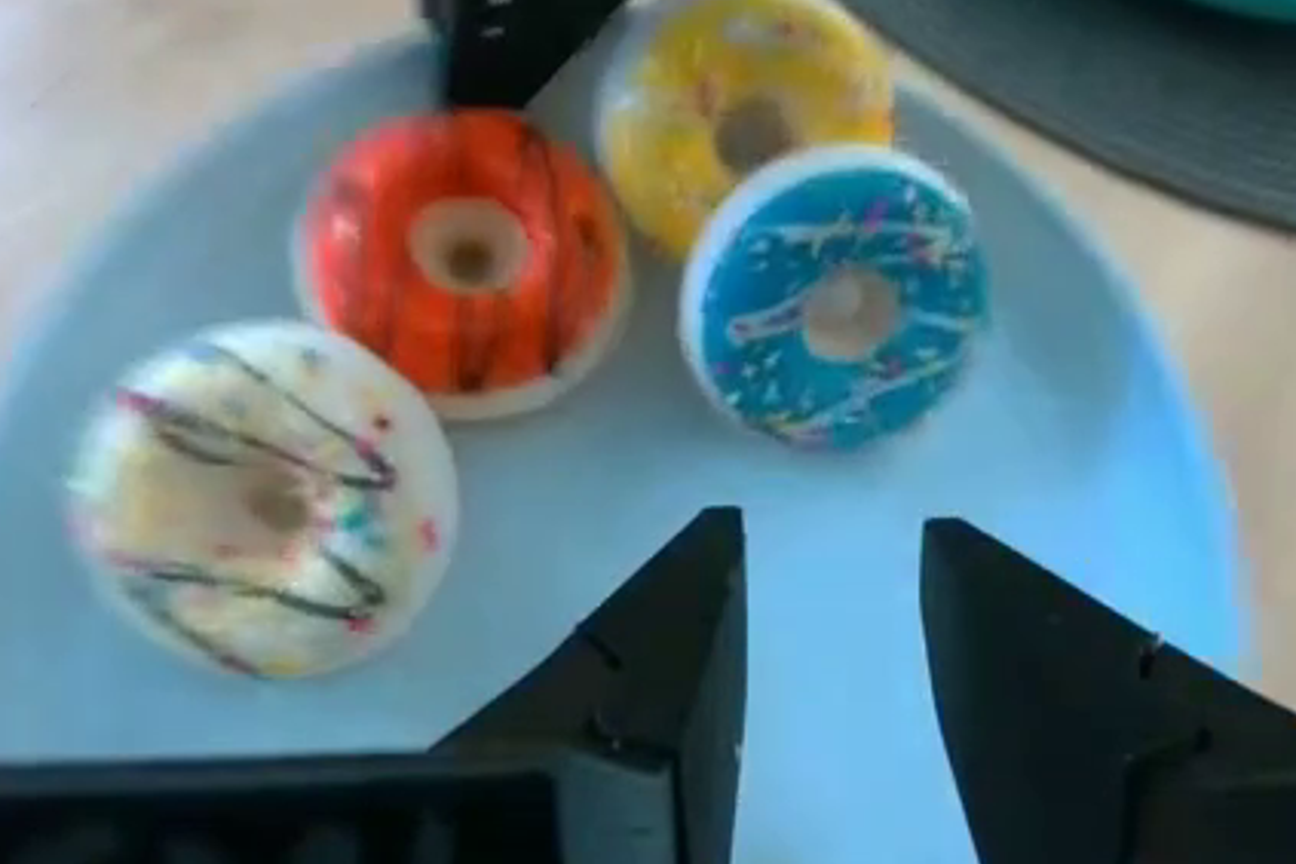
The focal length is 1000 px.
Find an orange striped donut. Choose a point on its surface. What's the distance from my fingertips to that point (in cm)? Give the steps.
Where the fingertips would meet: at (848, 557), depth ≈ 11.0 cm
Orange striped donut: at (458, 249), depth ≈ 15.5 cm
Ahead = object depth - fingertip depth = 15.5 - 11.0 = 4.5 cm
Right of the fingertips ≈ -5.7 cm
Down from the fingertips ≈ -4.0 cm
Straight-line distance = sqrt(ahead^2 + right^2 + down^2) = sqrt(4.5^2 + (-5.7)^2 + (-4.0)^2) = 8.3 cm
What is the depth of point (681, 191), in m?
0.155
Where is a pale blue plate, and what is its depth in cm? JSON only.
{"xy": [1058, 454], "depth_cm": 19.1}
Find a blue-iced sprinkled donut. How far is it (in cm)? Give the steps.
Position in the image: (831, 295)
Edges: (681, 298), (985, 298)
Size in pixels = 985 - 681 = 304 px
Physical size ≈ 4.7 cm
Depth = focal length * physical size / size in pixels = 1000 * 4.7 / 304 = 15.5 cm
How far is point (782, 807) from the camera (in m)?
0.156
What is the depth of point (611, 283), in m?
0.162
